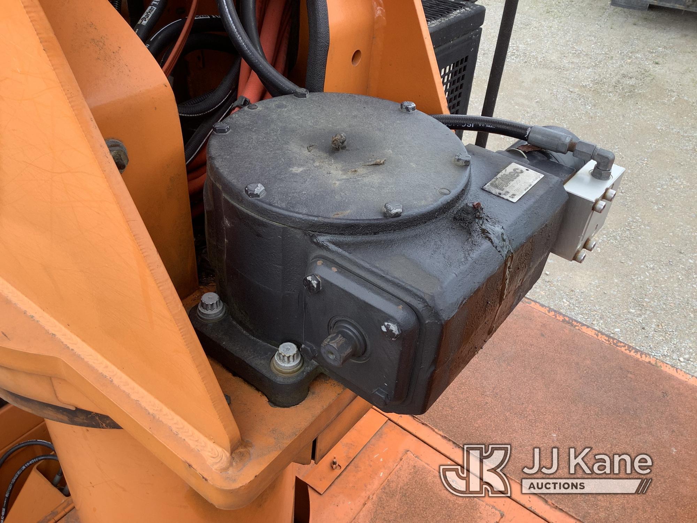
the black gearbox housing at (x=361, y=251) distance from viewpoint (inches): 41
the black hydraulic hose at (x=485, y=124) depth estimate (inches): 54
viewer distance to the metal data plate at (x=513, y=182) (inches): 47
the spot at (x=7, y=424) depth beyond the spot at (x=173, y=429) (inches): 30
